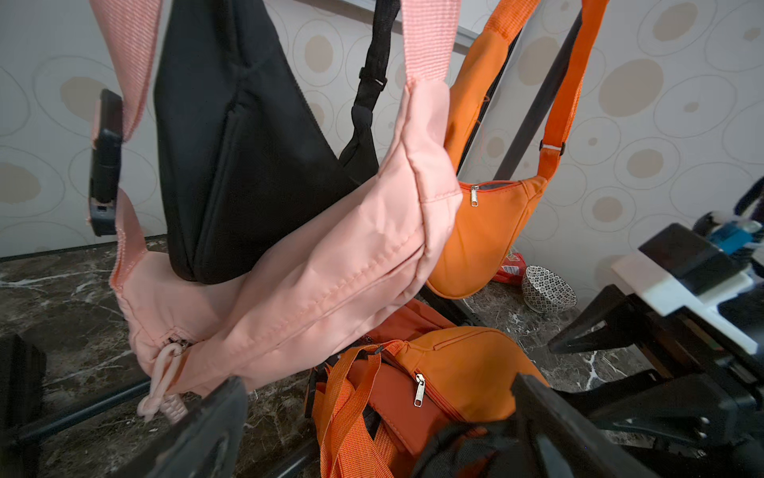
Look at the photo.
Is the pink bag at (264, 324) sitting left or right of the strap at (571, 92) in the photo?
left
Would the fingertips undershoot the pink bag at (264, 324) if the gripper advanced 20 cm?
no
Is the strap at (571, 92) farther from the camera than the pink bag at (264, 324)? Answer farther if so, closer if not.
farther
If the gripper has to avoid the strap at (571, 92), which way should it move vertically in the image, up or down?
down
